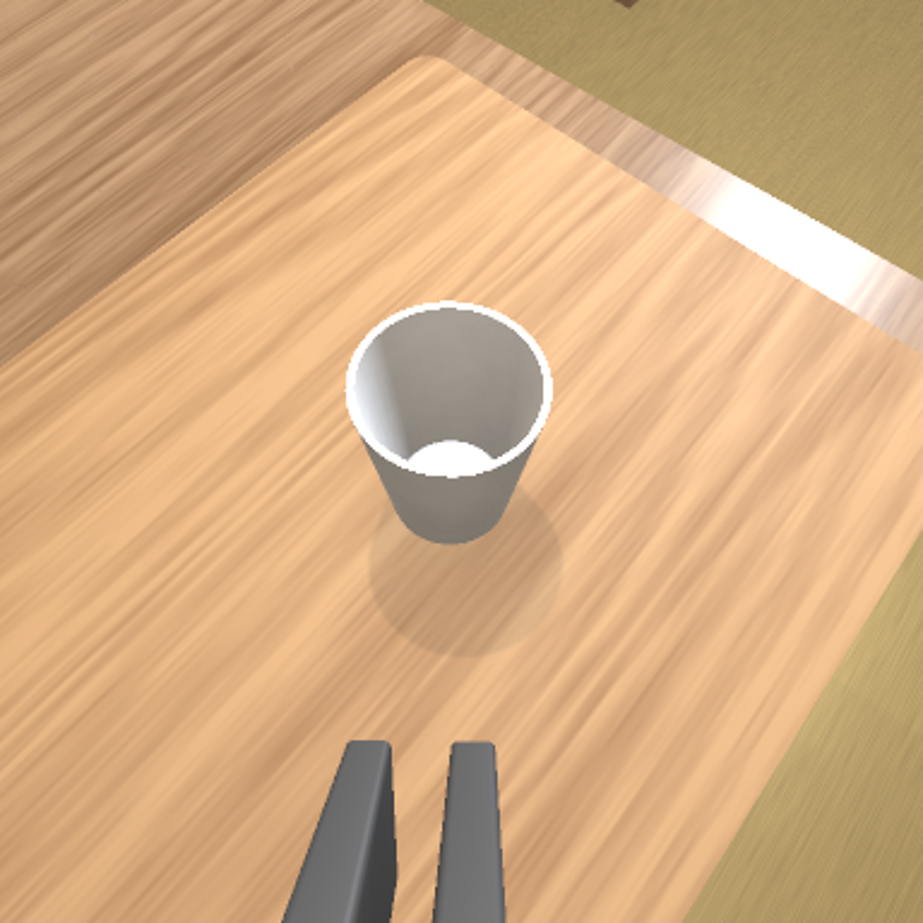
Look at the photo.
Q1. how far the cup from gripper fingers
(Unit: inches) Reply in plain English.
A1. From the end effector fingertips to the cup it is 12.5 inches.

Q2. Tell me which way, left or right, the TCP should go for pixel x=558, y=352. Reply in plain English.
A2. To line up with pixel x=558, y=352, the gripper must shift right.

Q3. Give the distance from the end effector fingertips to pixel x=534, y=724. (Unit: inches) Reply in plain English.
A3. From the fingertips, the distance to pixel x=534, y=724 comes to 11.0 inches.

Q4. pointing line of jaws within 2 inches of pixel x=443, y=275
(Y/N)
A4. Y

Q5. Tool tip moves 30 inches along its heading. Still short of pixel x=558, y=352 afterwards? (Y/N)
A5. N

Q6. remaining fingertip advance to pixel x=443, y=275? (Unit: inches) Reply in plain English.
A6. Pixel x=443, y=275 lies ahead of the gripper tips, along the gripper axis, by 15.9 inches.

